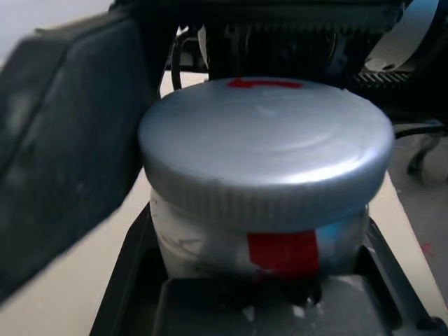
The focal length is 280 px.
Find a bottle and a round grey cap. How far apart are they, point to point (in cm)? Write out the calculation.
Bottle: pixel (263, 241), depth ≈ 5.9 cm
Round grey cap: pixel (266, 150), depth ≈ 5.8 cm
Offset across the image ≈ 1.9 cm
Depth offset = 5.9 - 5.8 = 0.1 cm
Distance = √(offset across the image² + depth offset²) = √(1.9² + 0.1²) = 1.9 cm
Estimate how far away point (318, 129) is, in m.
0.064
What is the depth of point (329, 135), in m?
0.062
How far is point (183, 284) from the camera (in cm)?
6.1
